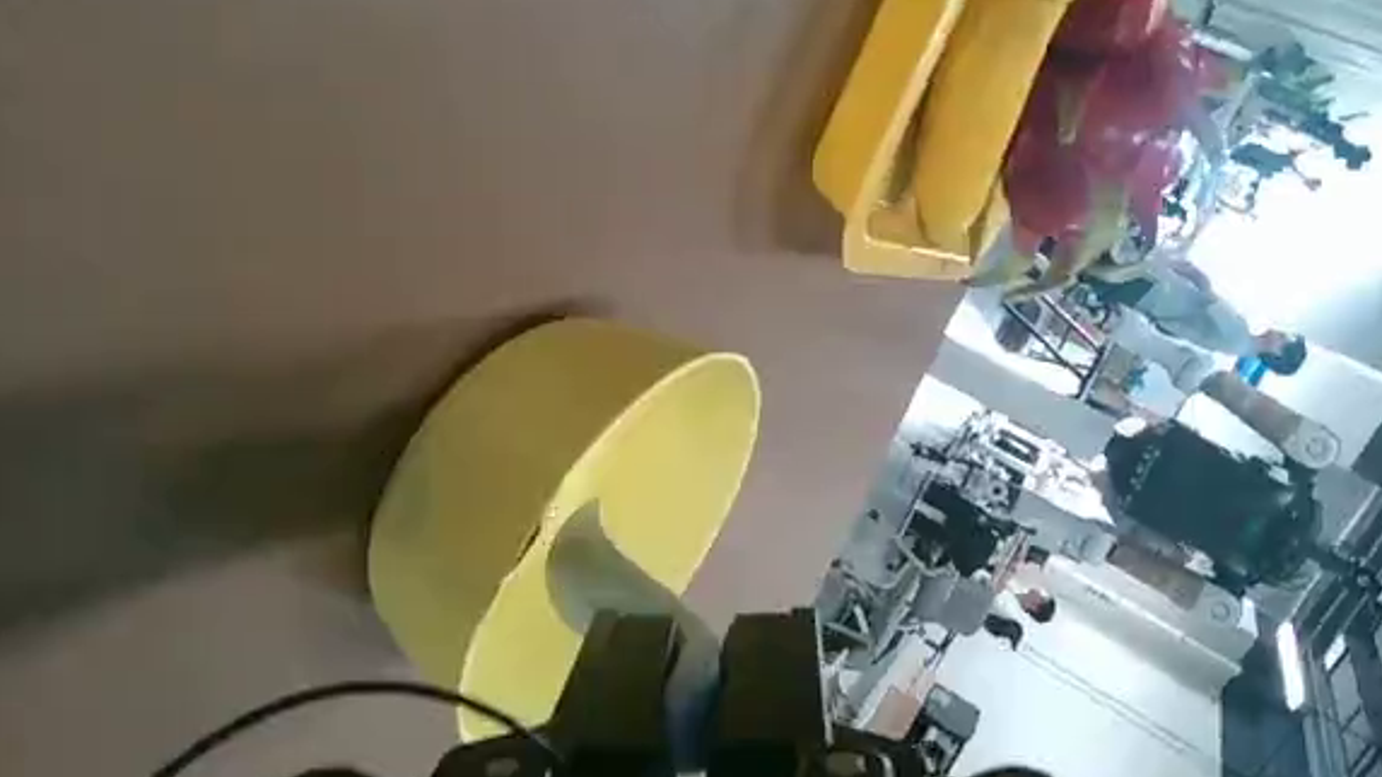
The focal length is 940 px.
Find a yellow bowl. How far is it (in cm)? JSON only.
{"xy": [464, 510], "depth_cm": 20.4}
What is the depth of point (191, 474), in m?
0.170
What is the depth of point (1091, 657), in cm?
639.7
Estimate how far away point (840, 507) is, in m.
0.704
